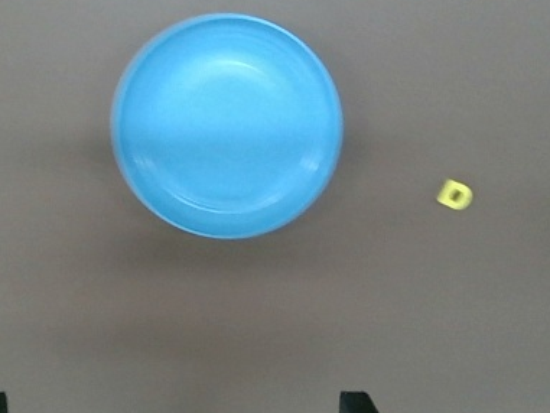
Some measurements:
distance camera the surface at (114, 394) 0.58m
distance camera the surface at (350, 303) 0.57m
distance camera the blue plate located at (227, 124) 0.50m
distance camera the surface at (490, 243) 0.56m
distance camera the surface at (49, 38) 0.47m
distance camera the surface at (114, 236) 0.53m
